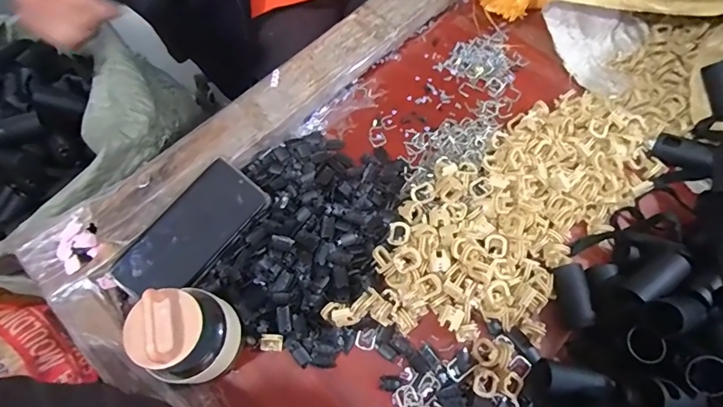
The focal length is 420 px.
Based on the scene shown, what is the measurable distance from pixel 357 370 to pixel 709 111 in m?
0.48

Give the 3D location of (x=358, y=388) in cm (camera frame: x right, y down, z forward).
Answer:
(-0.3, 17.9, 41.1)

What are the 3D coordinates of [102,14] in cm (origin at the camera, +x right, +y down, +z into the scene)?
(-26.0, -19.0, 42.7)

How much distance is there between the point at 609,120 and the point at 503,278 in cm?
23.6

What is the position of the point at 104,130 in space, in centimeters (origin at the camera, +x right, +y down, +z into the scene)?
(-32.6, -9.3, 53.9)

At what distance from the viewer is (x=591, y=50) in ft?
1.79

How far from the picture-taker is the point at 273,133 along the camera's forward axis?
490mm

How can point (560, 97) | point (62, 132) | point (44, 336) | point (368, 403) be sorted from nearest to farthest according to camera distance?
point (368, 403) → point (560, 97) → point (62, 132) → point (44, 336)

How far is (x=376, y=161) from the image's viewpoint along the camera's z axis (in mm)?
502

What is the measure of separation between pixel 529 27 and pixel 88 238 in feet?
1.97

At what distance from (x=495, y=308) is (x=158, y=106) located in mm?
514

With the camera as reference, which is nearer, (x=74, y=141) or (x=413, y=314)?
(x=413, y=314)

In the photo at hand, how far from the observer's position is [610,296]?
41.2 centimetres

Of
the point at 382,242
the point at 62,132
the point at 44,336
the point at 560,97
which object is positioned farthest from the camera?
the point at 44,336

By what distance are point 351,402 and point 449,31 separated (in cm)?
47.7

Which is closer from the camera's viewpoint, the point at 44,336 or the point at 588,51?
the point at 588,51

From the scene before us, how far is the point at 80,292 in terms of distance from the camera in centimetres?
43.7

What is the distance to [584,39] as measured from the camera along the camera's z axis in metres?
0.54

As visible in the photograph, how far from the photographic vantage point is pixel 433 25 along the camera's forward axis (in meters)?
0.59

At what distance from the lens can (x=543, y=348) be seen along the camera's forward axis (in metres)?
0.42

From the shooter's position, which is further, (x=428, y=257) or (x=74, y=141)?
(x=74, y=141)

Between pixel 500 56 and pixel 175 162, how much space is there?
0.42 metres

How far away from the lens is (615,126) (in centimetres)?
49.7
